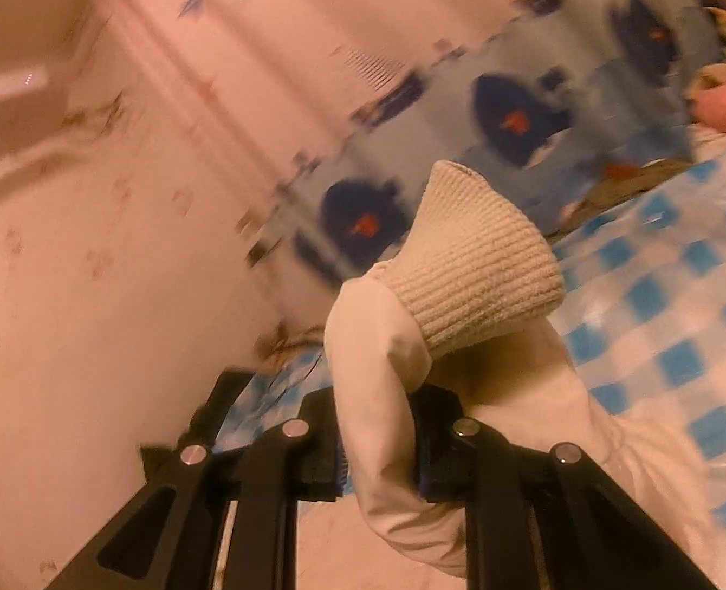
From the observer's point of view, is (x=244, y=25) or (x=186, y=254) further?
(x=186, y=254)

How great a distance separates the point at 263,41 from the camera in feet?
2.053

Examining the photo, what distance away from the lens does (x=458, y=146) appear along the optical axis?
2.122 feet

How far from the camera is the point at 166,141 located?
0.972 m

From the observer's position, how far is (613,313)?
1.213 ft

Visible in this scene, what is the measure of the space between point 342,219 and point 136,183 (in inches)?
37.67

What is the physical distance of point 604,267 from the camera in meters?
0.413

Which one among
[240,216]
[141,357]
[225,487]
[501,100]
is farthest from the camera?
[240,216]

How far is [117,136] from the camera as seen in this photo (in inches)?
40.67

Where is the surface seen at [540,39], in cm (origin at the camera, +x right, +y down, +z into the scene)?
(36.2, -52.9, 45.9)

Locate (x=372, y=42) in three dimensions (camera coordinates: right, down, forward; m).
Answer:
(0.014, -0.558, 0.580)

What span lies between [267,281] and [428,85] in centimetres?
80.3

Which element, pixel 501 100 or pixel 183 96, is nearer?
pixel 501 100

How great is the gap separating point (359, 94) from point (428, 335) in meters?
0.728

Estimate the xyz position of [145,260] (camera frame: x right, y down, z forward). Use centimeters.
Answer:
(-77.7, -11.3, 99.5)

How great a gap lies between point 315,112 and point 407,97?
219 mm

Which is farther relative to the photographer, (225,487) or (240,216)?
(240,216)

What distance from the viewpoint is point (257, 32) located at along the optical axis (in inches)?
24.21

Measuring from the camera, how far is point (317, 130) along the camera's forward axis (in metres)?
0.712

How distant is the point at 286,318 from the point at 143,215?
70.0 cm

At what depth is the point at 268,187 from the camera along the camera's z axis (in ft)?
2.654

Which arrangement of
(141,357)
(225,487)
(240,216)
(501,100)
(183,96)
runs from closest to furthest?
(225,487)
(501,100)
(183,96)
(141,357)
(240,216)

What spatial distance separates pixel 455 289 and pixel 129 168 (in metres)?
1.493
